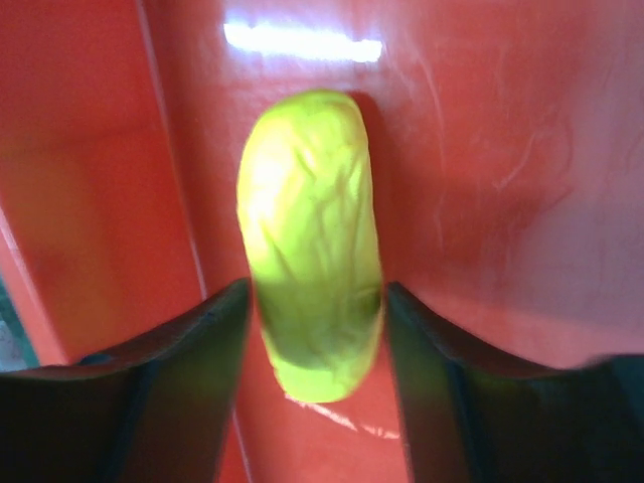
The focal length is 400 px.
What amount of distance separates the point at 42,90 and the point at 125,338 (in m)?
0.094

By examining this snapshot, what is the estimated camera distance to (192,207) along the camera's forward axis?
18.3 cm

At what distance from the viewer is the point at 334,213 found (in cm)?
12.4

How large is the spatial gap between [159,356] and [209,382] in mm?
29

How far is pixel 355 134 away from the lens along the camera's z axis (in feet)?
0.402

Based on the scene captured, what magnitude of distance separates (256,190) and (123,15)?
8.8 centimetres

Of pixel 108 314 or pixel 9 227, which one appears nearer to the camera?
pixel 9 227

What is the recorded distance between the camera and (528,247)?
15.0 cm

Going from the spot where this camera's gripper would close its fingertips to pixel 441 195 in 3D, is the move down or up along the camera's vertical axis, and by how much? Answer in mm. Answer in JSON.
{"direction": "up", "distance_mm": 35}

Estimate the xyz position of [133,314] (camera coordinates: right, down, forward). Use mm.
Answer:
(-80, 31, 161)

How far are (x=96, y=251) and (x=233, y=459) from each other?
0.162m

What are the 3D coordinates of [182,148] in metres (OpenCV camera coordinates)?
(-0.064, -0.040, 0.172)

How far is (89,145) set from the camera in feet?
0.447

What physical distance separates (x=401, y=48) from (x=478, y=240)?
3.01 inches

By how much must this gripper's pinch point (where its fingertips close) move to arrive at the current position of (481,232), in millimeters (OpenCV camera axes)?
(64, -21, 3)

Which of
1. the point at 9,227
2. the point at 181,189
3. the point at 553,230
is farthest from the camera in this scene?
the point at 181,189

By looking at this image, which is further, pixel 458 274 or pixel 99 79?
pixel 458 274

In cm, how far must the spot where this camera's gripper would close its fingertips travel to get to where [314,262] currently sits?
2.4

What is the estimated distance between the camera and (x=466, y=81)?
13.3cm

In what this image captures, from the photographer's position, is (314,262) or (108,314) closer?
(314,262)

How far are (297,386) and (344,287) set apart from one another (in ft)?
0.146

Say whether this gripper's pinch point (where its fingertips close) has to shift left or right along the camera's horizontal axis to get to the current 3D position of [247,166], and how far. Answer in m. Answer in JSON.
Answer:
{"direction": "left", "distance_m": 0.021}

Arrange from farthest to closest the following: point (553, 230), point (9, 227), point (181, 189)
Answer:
point (181, 189)
point (553, 230)
point (9, 227)

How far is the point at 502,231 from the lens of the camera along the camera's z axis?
150 mm

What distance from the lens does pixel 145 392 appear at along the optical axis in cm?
6.8

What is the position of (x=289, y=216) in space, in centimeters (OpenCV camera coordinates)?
(-1.3, -0.7, 12.2)

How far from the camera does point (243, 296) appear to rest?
0.135 m
